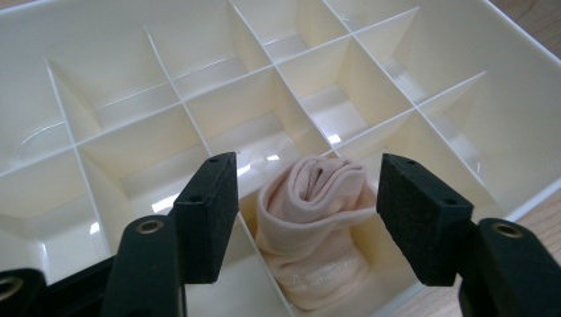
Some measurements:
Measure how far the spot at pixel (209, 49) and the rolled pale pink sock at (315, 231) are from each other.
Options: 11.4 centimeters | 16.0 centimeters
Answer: 16.0 centimeters
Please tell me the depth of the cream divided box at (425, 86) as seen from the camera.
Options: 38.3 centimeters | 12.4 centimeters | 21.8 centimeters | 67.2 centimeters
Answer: 21.8 centimeters
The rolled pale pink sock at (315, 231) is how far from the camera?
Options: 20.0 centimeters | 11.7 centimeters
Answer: 11.7 centimeters
